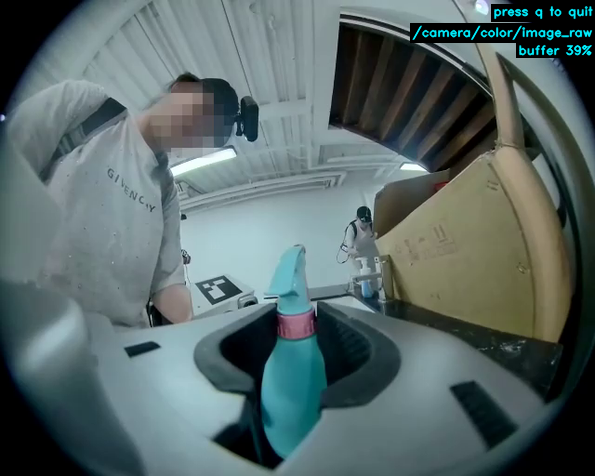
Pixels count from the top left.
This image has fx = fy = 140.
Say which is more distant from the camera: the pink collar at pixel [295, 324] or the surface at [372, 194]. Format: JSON {"answer": "surface at [372, 194]"}
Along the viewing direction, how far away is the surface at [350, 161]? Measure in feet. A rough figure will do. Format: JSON {"answer_ft": 7}
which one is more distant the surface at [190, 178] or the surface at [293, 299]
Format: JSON {"answer": "surface at [190, 178]"}
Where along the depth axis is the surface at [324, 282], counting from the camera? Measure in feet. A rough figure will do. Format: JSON {"answer_ft": 8}
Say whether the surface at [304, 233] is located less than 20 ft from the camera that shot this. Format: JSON {"answer": true}
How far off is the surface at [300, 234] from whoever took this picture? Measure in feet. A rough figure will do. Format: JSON {"answer_ft": 9}
